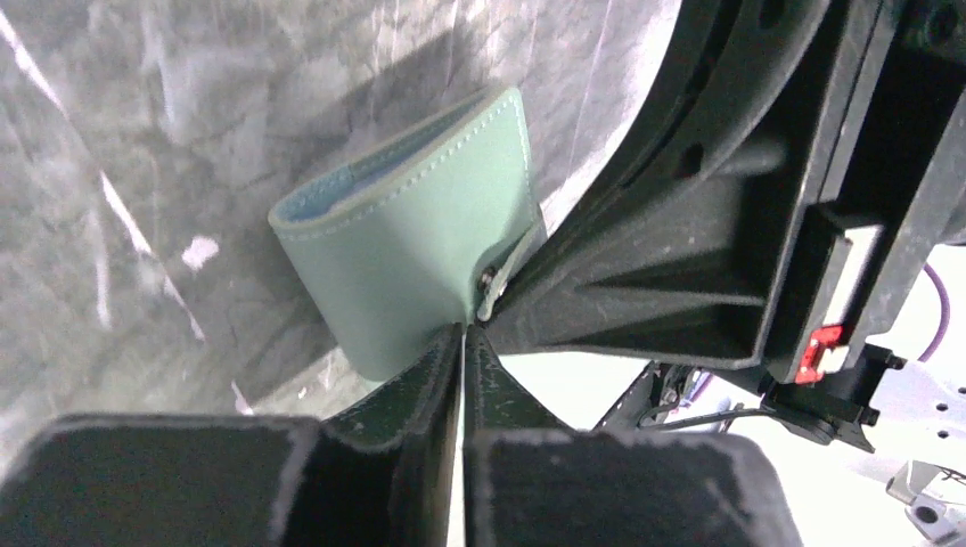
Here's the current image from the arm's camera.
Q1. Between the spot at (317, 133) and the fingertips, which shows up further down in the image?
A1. the fingertips

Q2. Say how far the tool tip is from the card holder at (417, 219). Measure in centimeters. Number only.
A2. 4.5

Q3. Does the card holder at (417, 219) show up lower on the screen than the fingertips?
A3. no

